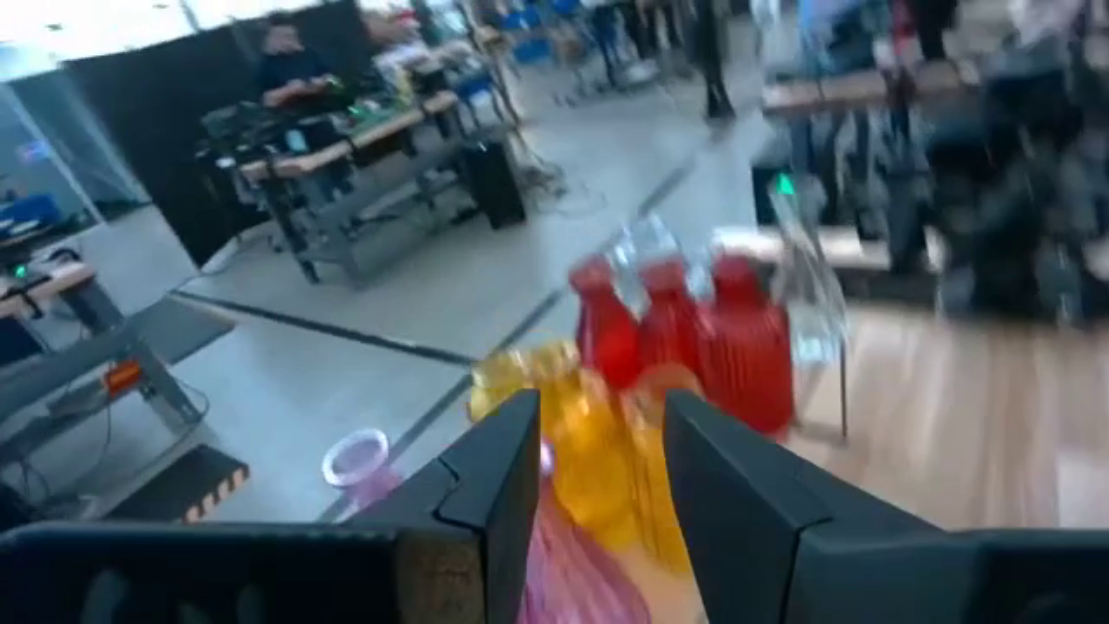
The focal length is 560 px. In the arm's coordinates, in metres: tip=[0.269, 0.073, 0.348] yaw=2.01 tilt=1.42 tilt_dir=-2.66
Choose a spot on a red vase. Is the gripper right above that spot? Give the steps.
Red vase: pixel (607, 323)
Spot straight below the gripper: below the picture
Gap right in the picture: about -0.015 m
Gap up in the picture: about 0.292 m
Picture right, in the arm's axes = (cos(yaw), sin(yaw)) = (cos(2.01), sin(2.01)) = (-0.425, 0.905)
Picture up, in the arm's axes = (-sin(yaw), cos(yaw)) = (-0.905, -0.425)
Move = gap right * picture right + gap up * picture up = -0.015 * (-0.425, 0.905) + 0.292 * (-0.905, -0.425) = (-0.258, -0.138) m
Goal = tip + move = (0.269, 0.073) + (-0.258, -0.138) = (0.011, -0.065) m
Distance to move = sqrt((-0.258)^2 + (-0.138)^2) = 0.293 m
Lined up (within 0.02 m)? 0.293 >= 0.02, so no
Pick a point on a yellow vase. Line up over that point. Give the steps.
Yellow vase: pixel (667, 545)
Spot straight below the gripper: below the picture
Gap right in the picture: about -0.005 m
Gap up in the picture: about 0.119 m
Picture right, in the arm's axes = (cos(yaw), sin(yaw)) = (cos(2.01), sin(2.01)) = (-0.425, 0.905)
Picture up, in the arm's axes = (-sin(yaw), cos(yaw)) = (-0.905, -0.425)
Move = gap right * picture right + gap up * picture up = -0.005 * (-0.425, 0.905) + 0.119 * (-0.905, -0.425) = (-0.106, -0.055) m
Goal = tip + move = (0.269, 0.073) + (-0.106, -0.055) = (0.163, 0.018) m
Distance to move = sqrt((-0.106)^2 + (-0.055)^2) = 0.119 m
Lined up before moving (within 0.02 m)? 0.119 >= 0.02, so no
